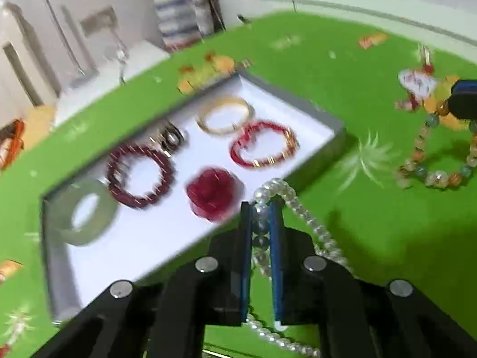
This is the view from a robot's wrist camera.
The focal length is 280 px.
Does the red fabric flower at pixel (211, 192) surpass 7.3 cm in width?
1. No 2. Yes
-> 1. No
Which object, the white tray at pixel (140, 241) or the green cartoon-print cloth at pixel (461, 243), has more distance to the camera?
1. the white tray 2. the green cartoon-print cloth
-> 1. the white tray
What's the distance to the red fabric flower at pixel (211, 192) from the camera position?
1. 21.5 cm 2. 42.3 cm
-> 1. 21.5 cm
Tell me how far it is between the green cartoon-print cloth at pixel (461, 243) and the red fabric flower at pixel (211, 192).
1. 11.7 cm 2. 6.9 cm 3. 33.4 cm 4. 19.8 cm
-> 4. 19.8 cm
